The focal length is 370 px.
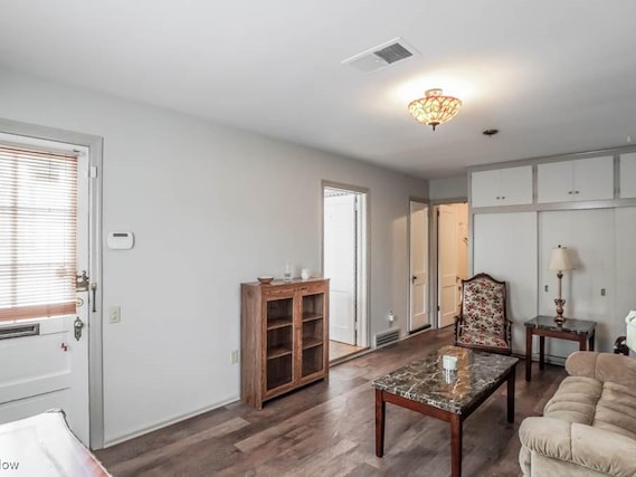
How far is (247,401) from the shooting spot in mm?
3472

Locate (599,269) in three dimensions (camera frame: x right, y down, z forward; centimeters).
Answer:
(326, 36, 437)

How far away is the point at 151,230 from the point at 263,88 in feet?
4.62

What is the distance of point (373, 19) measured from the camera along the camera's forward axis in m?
1.83

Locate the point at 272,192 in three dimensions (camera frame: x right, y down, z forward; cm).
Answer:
(-48, -48, 389)

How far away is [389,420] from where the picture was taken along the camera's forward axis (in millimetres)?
3143

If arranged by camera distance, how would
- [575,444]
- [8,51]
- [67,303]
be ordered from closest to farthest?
1. [575,444]
2. [8,51]
3. [67,303]

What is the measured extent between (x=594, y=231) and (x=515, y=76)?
2917 mm

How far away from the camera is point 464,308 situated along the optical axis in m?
4.93

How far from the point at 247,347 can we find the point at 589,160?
4.37 m

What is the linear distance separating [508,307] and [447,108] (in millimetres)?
3409

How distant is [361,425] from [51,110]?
327cm

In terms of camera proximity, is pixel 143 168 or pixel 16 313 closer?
pixel 16 313

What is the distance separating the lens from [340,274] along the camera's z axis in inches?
213

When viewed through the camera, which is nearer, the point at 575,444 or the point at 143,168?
the point at 575,444

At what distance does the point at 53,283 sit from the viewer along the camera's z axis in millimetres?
2530

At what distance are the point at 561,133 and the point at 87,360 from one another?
458 cm

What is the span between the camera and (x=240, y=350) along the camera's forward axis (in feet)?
11.7

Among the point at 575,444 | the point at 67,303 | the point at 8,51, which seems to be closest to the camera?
the point at 575,444

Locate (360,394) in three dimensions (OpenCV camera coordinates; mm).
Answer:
(419, 1547, 3708)

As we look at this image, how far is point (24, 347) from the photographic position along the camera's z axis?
7.87 feet

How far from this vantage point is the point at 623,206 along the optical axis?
418 centimetres

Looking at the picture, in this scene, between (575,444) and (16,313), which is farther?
(16,313)
